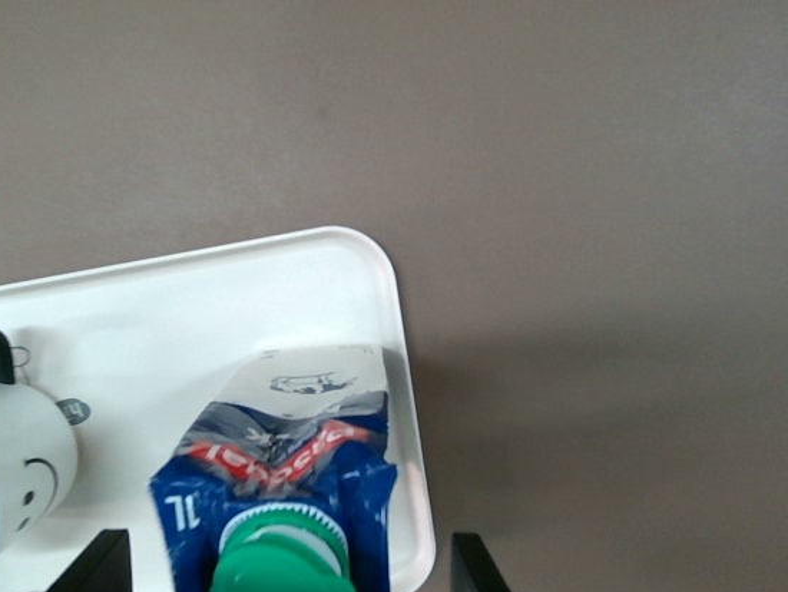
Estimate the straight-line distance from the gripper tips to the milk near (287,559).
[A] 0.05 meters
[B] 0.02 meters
A
